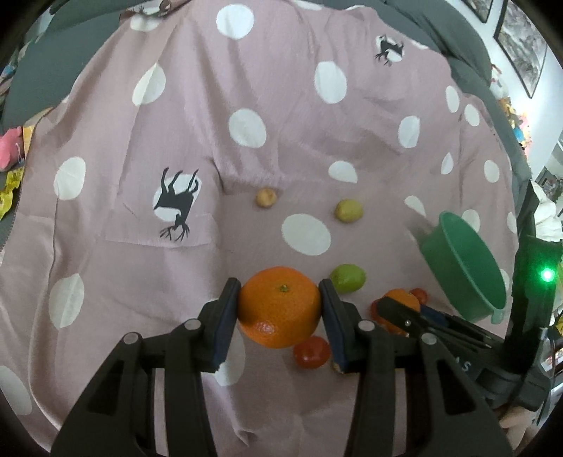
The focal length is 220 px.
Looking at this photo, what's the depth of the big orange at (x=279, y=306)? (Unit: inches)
3.8 inches

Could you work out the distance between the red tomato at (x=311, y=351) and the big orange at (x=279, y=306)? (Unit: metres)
0.095 metres

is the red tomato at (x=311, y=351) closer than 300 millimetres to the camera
yes

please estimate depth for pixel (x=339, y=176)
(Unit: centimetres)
38.7 centimetres

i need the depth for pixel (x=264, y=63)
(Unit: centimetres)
26.4 centimetres

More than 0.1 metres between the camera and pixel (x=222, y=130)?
yes

